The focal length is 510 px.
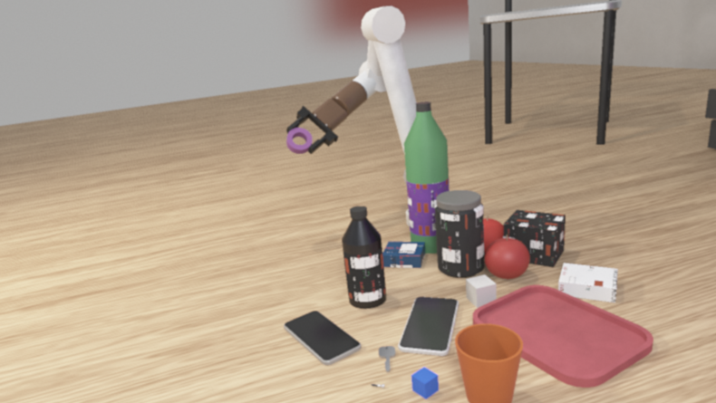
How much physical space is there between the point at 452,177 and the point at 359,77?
536 millimetres

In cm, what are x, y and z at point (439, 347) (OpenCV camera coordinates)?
(12.0, 21.6, 75.0)

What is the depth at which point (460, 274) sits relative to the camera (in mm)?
953

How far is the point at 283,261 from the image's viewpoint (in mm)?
1112

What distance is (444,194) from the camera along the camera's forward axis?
970mm

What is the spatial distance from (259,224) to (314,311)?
0.525 metres

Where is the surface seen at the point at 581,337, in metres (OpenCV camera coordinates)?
(0.328, 0.200, 0.750)

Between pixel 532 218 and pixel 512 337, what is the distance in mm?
412

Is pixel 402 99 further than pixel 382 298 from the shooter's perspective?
Yes

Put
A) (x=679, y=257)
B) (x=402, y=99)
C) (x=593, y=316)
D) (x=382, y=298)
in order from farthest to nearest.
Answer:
(x=402, y=99), (x=679, y=257), (x=382, y=298), (x=593, y=316)

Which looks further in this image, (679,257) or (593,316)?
(679,257)

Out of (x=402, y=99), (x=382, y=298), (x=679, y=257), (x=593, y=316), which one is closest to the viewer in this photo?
(x=593, y=316)

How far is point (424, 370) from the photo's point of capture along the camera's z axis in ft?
2.218

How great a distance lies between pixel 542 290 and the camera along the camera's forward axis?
0.877m

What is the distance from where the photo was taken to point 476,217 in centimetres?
92.3

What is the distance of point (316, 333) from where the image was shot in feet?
2.670

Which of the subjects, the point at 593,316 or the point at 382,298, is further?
the point at 382,298

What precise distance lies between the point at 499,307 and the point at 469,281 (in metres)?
0.065

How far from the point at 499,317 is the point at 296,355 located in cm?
33.0

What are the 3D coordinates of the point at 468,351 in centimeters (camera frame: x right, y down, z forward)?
(14.4, 19.7, 66.2)

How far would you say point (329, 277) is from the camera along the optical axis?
1.016 meters

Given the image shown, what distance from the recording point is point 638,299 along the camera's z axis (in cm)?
83.8

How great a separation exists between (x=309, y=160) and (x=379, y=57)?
3.057ft
